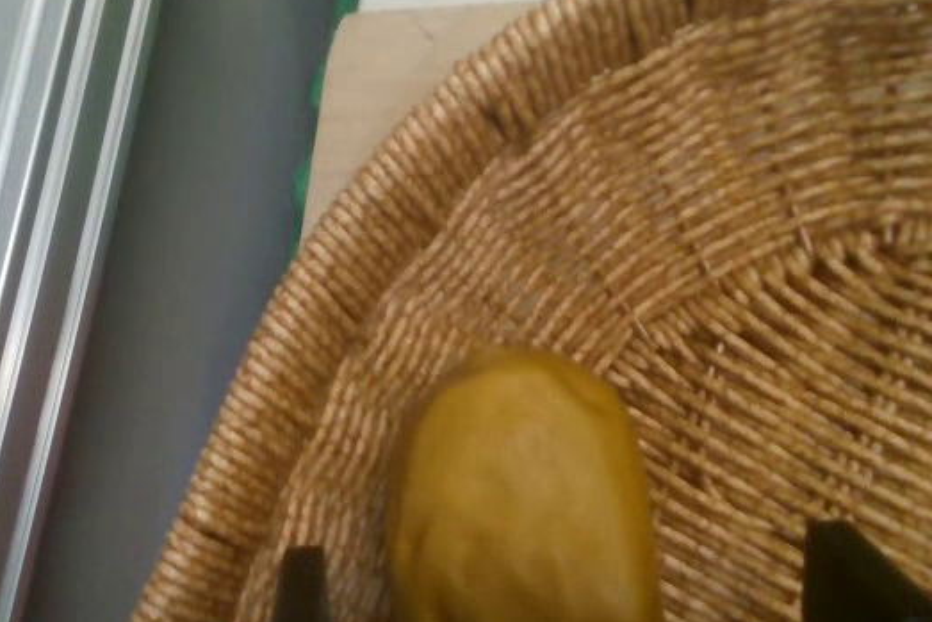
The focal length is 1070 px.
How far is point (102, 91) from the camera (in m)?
0.435
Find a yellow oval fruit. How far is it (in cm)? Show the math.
Location: (533, 549)
Edge pixels: (385, 562), (654, 533)
Span in pixels = sqrt((654 - 385)^2 + (562 - 533)^2) = 271 px
Real span: about 4.9 cm
Depth = focal length * real span / span in pixels = 1070 * 4.9 / 271 = 19.3 cm
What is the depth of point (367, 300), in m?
0.217
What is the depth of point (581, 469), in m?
0.196
